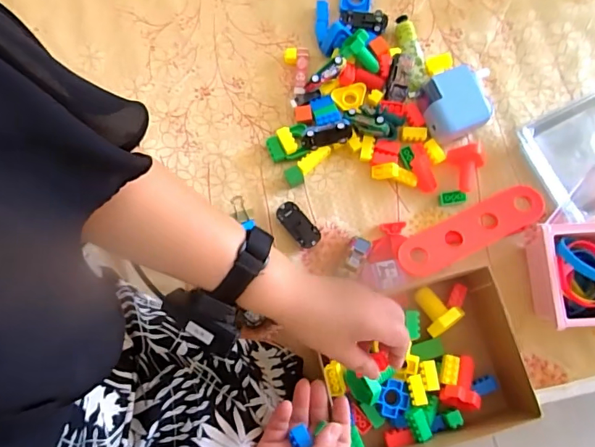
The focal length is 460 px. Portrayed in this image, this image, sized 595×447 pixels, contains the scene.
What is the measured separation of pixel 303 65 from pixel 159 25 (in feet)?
0.696

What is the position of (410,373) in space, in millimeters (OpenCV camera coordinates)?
(128, 170, 518)

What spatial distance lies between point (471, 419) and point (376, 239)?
0.768ft

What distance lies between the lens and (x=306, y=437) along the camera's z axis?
16.59 inches

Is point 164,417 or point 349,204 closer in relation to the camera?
point 164,417

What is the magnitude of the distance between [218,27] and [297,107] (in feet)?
0.561

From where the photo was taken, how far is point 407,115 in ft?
2.006

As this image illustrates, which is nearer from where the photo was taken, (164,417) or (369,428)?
(164,417)

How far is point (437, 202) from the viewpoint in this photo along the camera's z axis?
1.975 feet

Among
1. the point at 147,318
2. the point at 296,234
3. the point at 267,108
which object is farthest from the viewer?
the point at 267,108

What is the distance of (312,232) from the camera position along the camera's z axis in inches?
22.66

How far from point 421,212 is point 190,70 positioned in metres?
0.371

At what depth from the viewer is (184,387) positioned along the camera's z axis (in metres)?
0.428

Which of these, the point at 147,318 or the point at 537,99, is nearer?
the point at 147,318

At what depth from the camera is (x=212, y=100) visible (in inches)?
24.81

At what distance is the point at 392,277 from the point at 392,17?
374 millimetres

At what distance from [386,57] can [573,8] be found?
0.285 metres

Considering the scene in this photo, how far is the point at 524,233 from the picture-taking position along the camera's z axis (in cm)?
58.8

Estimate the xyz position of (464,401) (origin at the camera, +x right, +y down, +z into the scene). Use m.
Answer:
(0.177, 0.189, 0.486)

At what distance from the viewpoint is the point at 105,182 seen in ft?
0.941

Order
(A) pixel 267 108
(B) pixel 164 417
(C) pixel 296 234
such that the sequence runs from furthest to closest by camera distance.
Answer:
(A) pixel 267 108 > (C) pixel 296 234 > (B) pixel 164 417

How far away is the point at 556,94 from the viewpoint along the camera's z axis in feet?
2.062

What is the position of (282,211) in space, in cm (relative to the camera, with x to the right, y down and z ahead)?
(-1.9, -1.5, 58.1)
